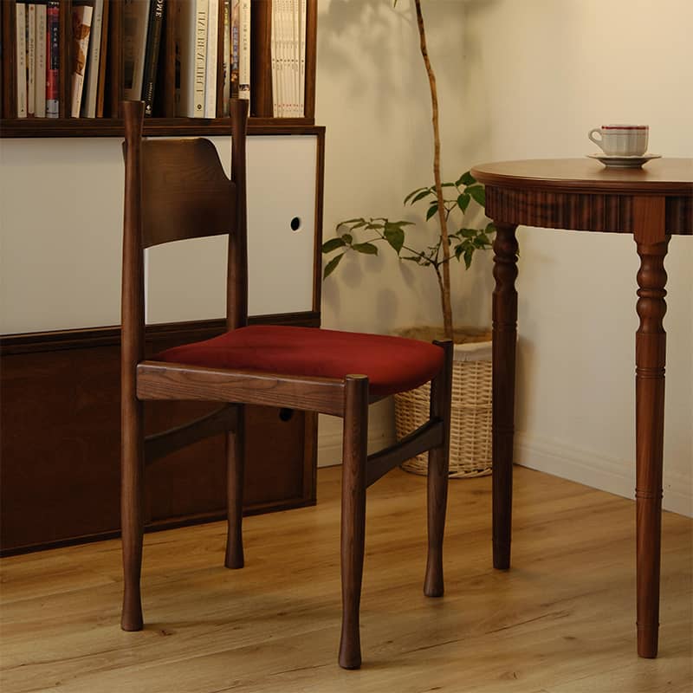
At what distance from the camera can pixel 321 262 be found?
2723mm

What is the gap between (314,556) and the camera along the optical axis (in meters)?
2.39

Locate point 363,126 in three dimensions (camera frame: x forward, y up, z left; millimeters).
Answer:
(3020, 548, -42)

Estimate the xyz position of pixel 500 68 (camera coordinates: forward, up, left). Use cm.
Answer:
(307, 70, -39)

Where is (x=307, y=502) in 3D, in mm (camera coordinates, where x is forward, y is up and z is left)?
(2729, -353, 89)

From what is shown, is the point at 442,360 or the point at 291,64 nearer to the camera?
the point at 442,360

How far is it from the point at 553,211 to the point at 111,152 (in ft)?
3.02

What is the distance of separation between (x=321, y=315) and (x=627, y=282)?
750 mm

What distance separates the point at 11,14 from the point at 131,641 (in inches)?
45.1

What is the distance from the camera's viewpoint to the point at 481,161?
10.3ft

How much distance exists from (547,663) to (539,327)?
1.27 metres

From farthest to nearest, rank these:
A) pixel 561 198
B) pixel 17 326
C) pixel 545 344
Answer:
pixel 545 344
pixel 17 326
pixel 561 198

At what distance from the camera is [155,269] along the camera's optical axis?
2.45 m

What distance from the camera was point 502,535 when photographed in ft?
7.58

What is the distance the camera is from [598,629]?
6.73ft

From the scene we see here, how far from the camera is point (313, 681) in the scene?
6.03 feet

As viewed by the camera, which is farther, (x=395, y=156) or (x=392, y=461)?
(x=395, y=156)

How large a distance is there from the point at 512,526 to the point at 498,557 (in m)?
0.28

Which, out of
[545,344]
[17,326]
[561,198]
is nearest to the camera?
[561,198]

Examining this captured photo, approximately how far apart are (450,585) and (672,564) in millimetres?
460

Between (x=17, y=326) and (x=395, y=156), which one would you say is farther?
(x=395, y=156)

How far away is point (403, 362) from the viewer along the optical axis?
6.47 ft

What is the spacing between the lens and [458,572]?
2.31 meters
